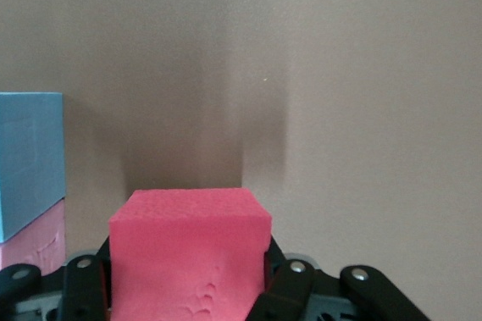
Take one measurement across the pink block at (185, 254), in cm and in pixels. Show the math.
Actual size ≈ 5.7 cm
Endpoints: (111, 254), (263, 254)
Apparent size = 263 − 111 = 152 px
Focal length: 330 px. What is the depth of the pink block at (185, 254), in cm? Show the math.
Distance = focal length × actual size ÷ apparent size = 330 × 5.7 ÷ 152 = 12.4 cm
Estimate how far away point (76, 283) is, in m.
0.10
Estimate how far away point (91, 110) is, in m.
0.18
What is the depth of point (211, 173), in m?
0.19
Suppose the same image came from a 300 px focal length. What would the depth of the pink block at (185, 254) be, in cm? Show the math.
Distance = focal length × actual size ÷ apparent size = 300 × 5.7 ÷ 152 = 11.2 cm
